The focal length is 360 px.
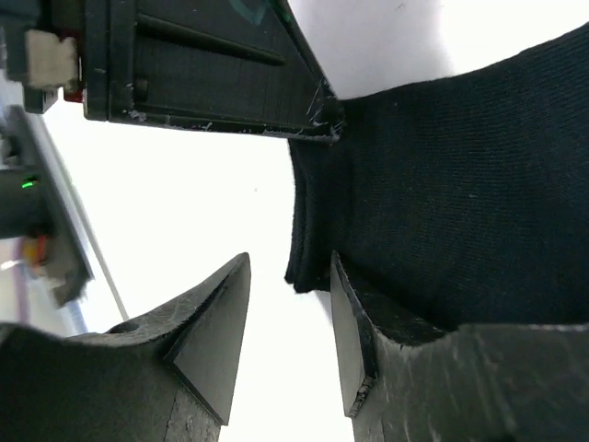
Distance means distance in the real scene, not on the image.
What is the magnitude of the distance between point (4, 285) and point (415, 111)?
48.9 centimetres

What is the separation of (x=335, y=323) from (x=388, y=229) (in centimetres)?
3.9

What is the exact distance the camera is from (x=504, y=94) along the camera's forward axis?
0.106m

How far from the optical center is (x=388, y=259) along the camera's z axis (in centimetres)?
13.1

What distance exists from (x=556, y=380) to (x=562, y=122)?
0.092 metres

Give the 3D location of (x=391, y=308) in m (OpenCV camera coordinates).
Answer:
(0.022, 0.022, 0.090)

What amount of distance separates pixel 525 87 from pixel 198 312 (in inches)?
4.27

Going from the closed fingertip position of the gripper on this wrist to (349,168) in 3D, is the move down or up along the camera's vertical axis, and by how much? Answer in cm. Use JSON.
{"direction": "up", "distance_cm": 3.8}

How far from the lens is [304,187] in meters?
0.146

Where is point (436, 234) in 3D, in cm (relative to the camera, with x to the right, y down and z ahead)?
(4.4, 0.5, 11.9)

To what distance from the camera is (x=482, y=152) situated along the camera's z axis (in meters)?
0.109

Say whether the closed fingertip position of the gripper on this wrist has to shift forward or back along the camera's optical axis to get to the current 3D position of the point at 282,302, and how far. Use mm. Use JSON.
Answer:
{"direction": "forward", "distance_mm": 26}

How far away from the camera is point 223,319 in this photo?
10.3cm

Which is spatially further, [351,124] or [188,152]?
[188,152]

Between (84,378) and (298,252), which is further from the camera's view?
(298,252)

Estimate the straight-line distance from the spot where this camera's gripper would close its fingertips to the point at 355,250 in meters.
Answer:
0.029

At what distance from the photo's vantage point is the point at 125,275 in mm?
264

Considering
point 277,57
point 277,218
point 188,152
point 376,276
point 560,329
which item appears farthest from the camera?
point 188,152

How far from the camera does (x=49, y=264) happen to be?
0.325 meters

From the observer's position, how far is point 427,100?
0.121 meters

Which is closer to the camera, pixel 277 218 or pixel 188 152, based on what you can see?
pixel 277 218

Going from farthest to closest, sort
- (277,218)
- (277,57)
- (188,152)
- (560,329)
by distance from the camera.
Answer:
(188,152)
(277,218)
(277,57)
(560,329)

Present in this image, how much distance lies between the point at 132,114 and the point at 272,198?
9.1 centimetres

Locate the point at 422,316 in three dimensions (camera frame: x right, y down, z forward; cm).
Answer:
(4.2, 3.4, 12.6)

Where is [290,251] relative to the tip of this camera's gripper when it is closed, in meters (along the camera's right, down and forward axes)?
(0.000, -0.004, 0.010)

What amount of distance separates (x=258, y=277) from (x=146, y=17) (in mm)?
126

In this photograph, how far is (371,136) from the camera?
133 millimetres
